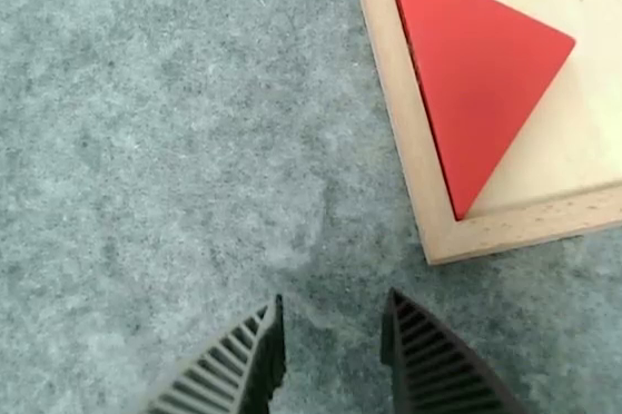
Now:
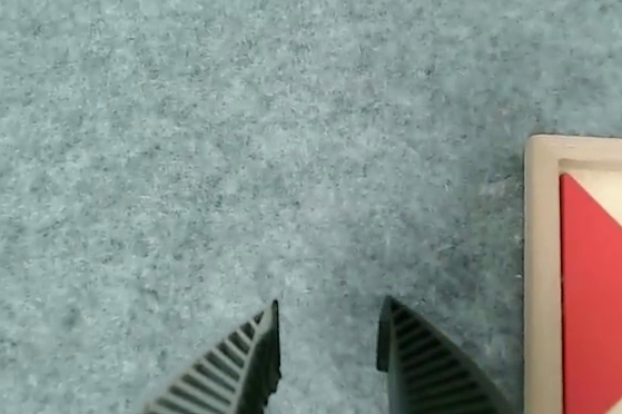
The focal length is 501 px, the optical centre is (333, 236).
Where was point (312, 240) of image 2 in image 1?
[132, 95]
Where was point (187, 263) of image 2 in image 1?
[3, 156]
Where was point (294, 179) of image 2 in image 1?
[103, 40]
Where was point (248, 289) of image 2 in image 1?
[72, 164]
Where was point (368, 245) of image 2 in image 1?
[193, 82]
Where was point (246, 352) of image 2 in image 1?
on the gripper
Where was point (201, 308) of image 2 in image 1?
[25, 198]
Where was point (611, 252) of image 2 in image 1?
[447, 8]
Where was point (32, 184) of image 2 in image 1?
out of view
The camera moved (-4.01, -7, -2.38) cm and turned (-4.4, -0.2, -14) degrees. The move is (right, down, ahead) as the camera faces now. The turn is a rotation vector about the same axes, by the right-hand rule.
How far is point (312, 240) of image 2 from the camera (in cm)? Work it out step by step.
Same point in image 1: (132, 95)
Lens distortion: small
Without the rotation = (132, 95) rotated by (4.4, 0.2, 14) degrees = (174, 7)
Shift in y = 7 - 240 = -233 px
Pixels from centre = 7 - 236 = -229 px
Depth = (focal length * move down - pixels from centre * move ahead) / shift = (501 * (-7) - (-229) * (-2.38)) / (-233) = (-3507 - 545.02) / (-233) = -4052.02 / (-233) = 17.4 cm
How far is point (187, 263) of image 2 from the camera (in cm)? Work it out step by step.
Same point in image 1: (3, 156)
Lens distortion: small
Without the rotation = (3, 156) rotated by (4.4, 0.2, 14) degrees = (33, 37)
Shift in y = 37 - 263 = -226 px
Pixels from centre = 37 - 236 = -199 px
Depth = (focal length * move down - pixels from centre * move ahead) / shift = (501 * (-7) - (-199) * (-2.38)) / (-226) = (-3507 - 473.62) / (-226) = -3980.62 / (-226) = 17.6 cm
